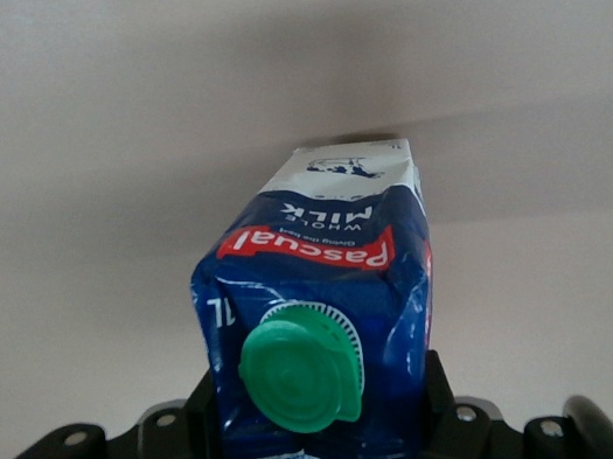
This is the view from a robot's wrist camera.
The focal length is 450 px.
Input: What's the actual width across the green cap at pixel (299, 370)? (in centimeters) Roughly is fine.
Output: approximately 3 centimeters
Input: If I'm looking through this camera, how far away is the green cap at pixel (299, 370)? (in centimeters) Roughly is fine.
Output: approximately 11 centimeters
